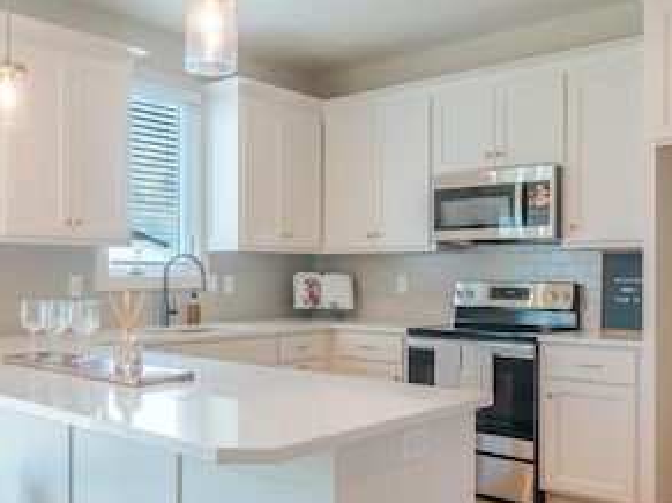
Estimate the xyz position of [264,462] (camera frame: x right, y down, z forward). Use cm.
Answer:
(-13, 37, 130)

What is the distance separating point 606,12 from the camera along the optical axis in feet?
14.8

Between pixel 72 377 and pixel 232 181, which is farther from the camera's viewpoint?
pixel 232 181

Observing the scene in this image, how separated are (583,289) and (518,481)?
1.14 m

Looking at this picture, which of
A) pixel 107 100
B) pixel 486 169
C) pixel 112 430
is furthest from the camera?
pixel 486 169

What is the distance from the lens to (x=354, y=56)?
526cm

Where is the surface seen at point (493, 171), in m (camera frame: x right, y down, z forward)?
(0.85, -0.43, 4.46)

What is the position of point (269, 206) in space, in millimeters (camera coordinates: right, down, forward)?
(-439, -280, 4795)

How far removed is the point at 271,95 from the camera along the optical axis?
481 centimetres

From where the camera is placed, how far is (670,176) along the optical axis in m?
3.94

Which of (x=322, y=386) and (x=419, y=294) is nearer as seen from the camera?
(x=322, y=386)

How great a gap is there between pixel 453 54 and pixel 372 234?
1.24 meters

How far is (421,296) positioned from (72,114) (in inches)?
101

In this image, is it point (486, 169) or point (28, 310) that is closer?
point (28, 310)

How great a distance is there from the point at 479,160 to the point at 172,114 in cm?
185

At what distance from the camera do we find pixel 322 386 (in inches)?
82.3

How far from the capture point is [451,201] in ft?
15.1

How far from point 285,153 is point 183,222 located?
2.63ft

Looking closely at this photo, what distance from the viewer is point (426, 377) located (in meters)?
4.34

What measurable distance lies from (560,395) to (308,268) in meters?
2.17

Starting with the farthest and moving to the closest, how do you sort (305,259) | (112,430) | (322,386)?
1. (305,259)
2. (322,386)
3. (112,430)

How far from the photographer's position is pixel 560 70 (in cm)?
429

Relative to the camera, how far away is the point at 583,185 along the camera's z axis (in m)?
4.22
